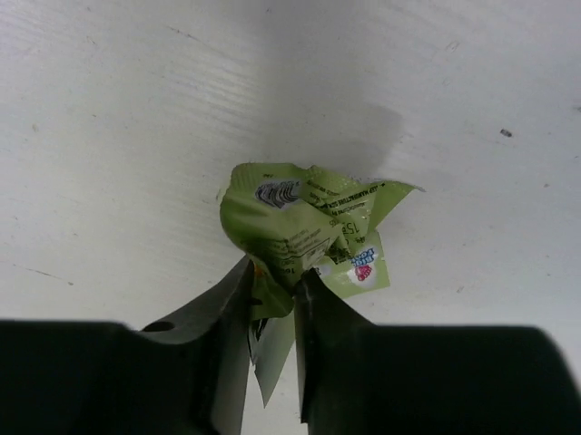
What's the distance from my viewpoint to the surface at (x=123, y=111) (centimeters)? Somewhere near 12.2cm.
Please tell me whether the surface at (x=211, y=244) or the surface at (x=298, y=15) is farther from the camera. The surface at (x=211, y=244), I'd say.
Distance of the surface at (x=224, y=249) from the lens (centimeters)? Close to 15.6cm.
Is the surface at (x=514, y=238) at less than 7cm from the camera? no
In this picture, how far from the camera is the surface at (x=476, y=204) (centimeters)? It's about 13.3cm away.
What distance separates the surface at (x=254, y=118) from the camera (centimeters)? Close to 12.0cm.
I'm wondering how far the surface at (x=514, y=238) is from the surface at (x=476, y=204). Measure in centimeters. I'd say 2.5cm.
